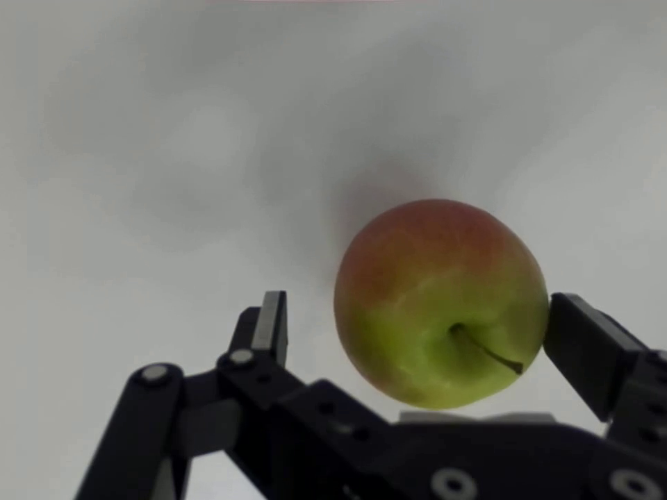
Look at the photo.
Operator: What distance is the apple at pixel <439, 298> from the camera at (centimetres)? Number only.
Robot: 12.8
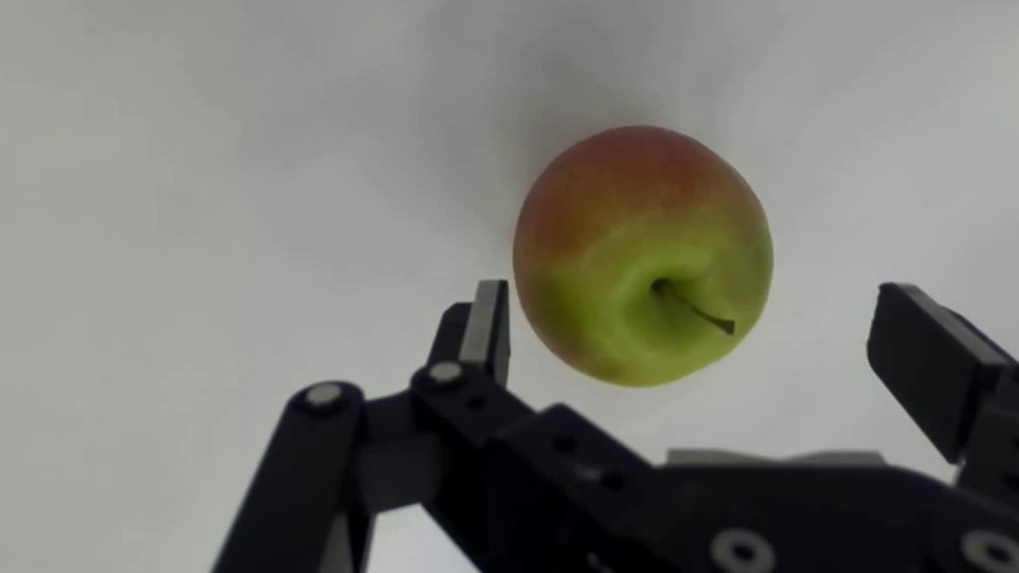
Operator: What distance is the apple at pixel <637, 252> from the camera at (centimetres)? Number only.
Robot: 14.7
